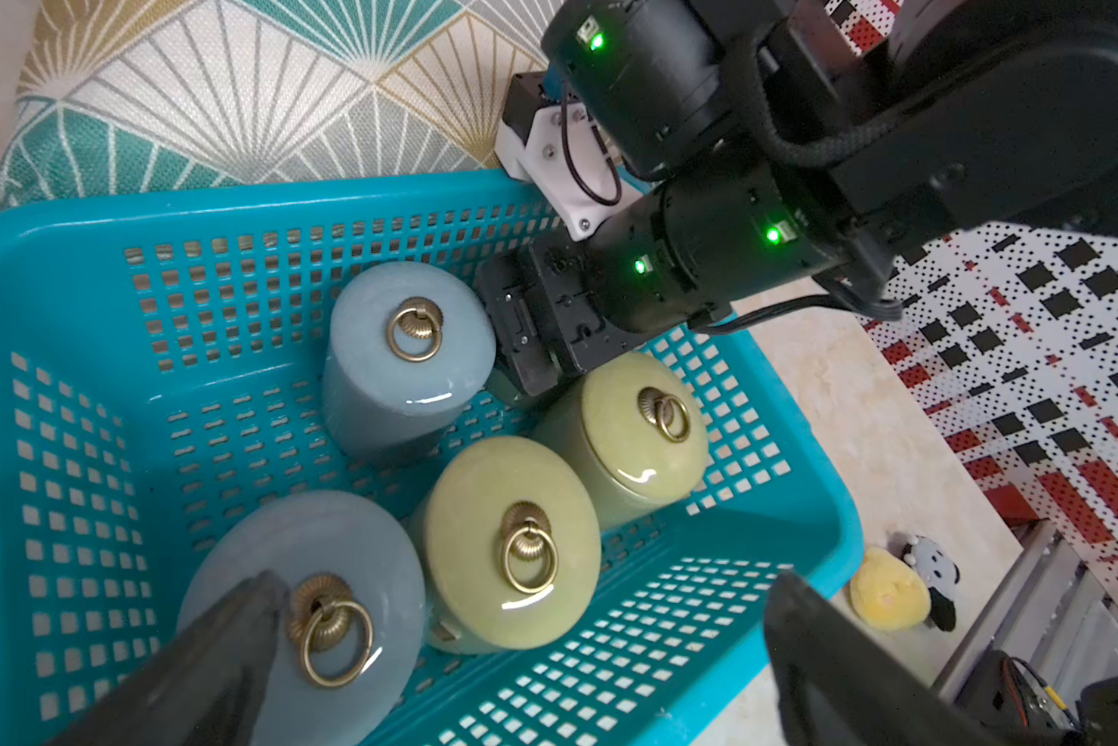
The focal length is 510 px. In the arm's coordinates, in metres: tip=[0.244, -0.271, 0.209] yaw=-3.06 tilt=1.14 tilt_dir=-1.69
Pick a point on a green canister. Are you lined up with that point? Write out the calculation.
Green canister: pixel (501, 526)
Spot straight below the gripper: (394, 651)
Gap right in the picture: about 0.037 m
Gap up in the picture: about 0.041 m
Picture right, in the arm's axes = (cos(yaw), sin(yaw)) = (cos(-3.06), sin(-3.06)) = (-0.997, -0.082)
Picture up, in the arm's axes = (-sin(yaw), cos(yaw)) = (0.082, -0.997)
Move = gap right * picture right + gap up * picture up = 0.037 * (-0.997, -0.082) + 0.041 * (0.082, -0.997) = (-0.034, -0.044) m
New position = tip + move = (0.244, -0.271) + (-0.034, -0.044) = (0.210, -0.315) m
Length of the move = sqrt((-0.034)^2 + (-0.044)^2) = 0.056 m
Lined up (within 0.02 m)? 0.056 >= 0.02, so no
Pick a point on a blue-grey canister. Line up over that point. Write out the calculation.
Blue-grey canister: pixel (411, 334)
Spot straight below the gripper: (394, 651)
Gap right in the picture: about -0.010 m (as if seen from straight overhead; perspective puts the point's pixel right of the landing spot)
Gap up in the picture: about 0.116 m
Picture right, in the arm's axes = (cos(yaw), sin(yaw)) = (cos(-3.06), sin(-3.06)) = (-0.997, -0.082)
Picture up, in the arm's axes = (-sin(yaw), cos(yaw)) = (0.082, -0.997)
Move = gap right * picture right + gap up * picture up = -0.010 * (-0.997, -0.082) + 0.116 * (0.082, -0.997) = (0.019, -0.115) m
New position = tip + move = (0.244, -0.271) + (0.019, -0.115) = (0.263, -0.386) m
Length of the move = sqrt(0.019^2 + (-0.115)^2) = 0.117 m
Lined up to begin with (within 0.02 m)? 0.117 >= 0.02, so no
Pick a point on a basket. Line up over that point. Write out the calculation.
Basket: pixel (118, 416)
Spot straight below the gripper: (394, 651)
Gap right in the picture: about -0.130 m
Gap up in the picture: about 0.091 m
Picture right, in the arm's axes = (cos(yaw), sin(yaw)) = (cos(-3.06), sin(-3.06)) = (-0.997, -0.082)
Picture up, in the arm's axes = (-sin(yaw), cos(yaw)) = (0.082, -0.997)
Move = gap right * picture right + gap up * picture up = -0.130 * (-0.997, -0.082) + 0.091 * (0.082, -0.997) = (0.137, -0.080) m
New position = tip + move = (0.244, -0.271) + (0.137, -0.080) = (0.381, -0.351) m
Length of the move = sqrt(0.137^2 + (-0.080)^2) = 0.159 m
Lined up to begin with (within 0.02 m)? 0.159 >= 0.02, so no
